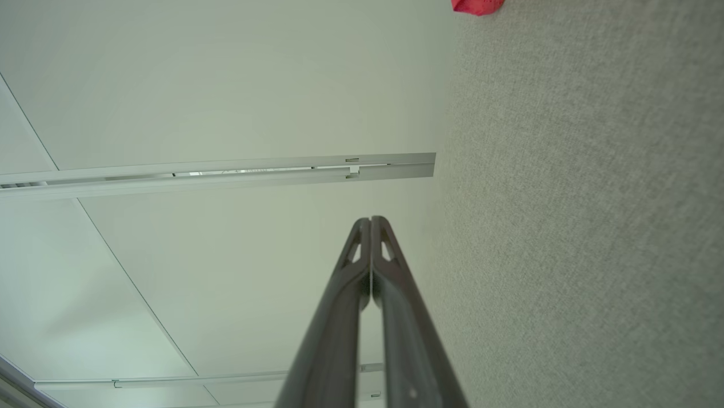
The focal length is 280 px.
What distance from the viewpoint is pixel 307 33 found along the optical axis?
0.587 meters

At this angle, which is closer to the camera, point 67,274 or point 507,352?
point 507,352

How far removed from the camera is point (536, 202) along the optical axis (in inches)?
7.22

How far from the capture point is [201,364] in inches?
47.54

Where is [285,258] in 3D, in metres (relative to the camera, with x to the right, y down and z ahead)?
(-0.249, 0.182, 0.927)

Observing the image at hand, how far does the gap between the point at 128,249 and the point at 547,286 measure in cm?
108.3

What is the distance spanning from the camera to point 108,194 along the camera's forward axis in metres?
0.748

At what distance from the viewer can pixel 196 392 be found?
130.9cm

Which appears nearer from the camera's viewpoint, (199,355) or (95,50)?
(95,50)

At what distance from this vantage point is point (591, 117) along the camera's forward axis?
0.139 meters

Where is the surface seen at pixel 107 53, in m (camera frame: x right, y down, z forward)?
(-0.549, -0.325, 0.582)

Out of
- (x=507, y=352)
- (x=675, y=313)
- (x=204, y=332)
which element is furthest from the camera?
(x=204, y=332)

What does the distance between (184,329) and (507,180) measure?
1.274 m

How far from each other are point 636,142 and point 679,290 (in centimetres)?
6.2

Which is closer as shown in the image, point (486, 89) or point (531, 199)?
point (531, 199)

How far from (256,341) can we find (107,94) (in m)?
0.991

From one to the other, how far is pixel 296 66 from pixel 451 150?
17.72 inches

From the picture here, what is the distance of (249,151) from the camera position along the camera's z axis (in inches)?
28.49

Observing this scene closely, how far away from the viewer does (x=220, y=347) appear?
1153 millimetres

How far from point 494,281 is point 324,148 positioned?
0.571 meters

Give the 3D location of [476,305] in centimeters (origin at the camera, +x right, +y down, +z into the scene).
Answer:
(11.3, 10.0, 27.6)

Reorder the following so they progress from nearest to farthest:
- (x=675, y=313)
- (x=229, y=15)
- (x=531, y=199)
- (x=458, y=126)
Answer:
(x=675, y=313) < (x=531, y=199) < (x=458, y=126) < (x=229, y=15)

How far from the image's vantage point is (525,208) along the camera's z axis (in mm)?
194
